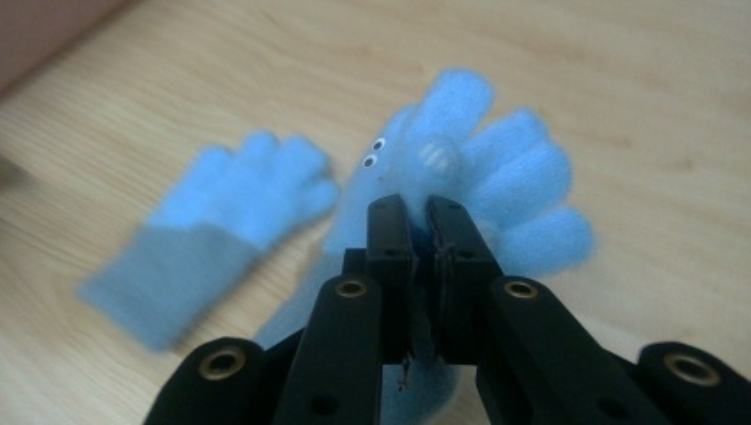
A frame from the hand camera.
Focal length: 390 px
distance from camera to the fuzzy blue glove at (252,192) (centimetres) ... 20.4
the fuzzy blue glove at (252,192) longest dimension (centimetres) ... 12.7
